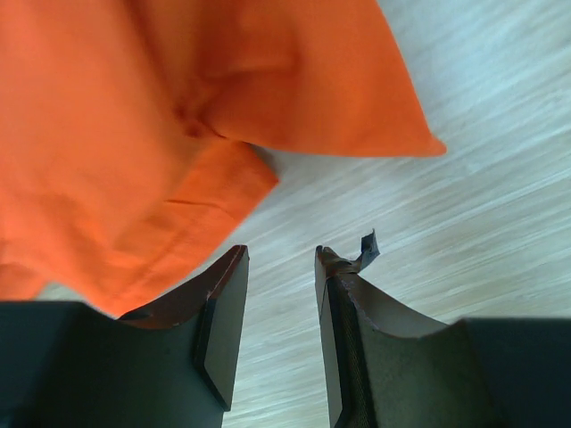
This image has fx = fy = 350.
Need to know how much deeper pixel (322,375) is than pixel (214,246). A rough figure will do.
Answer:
0.05 m.
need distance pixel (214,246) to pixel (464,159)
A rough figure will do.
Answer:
0.14 m.
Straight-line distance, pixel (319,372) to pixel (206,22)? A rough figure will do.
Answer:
0.24 m.
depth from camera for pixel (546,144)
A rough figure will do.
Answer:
0.16 m.
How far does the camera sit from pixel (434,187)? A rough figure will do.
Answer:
0.18 m.
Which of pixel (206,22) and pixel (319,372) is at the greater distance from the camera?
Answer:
Pixel (319,372).
